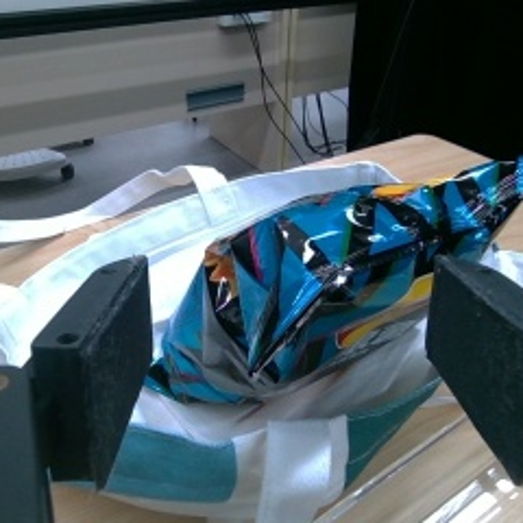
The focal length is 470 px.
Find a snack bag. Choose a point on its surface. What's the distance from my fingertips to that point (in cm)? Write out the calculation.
Where the fingertips would meet: at (282, 293), depth: about 11.4 cm
Snack bag: at (310, 288), depth: about 15.9 cm
Forward = object depth - fingertip depth = 15.9 - 11.4 = 4.5 cm
Right of the fingertips: about 1.3 cm
Down from the fingertips: about 0.2 cm
Distance = sqrt(forward^2 + right^2 + down^2) = sqrt(4.5^2 + 1.3^2 + 0.2^2) = 4.7 cm
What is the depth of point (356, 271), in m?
0.16
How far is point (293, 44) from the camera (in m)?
1.53
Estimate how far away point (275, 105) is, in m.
1.62
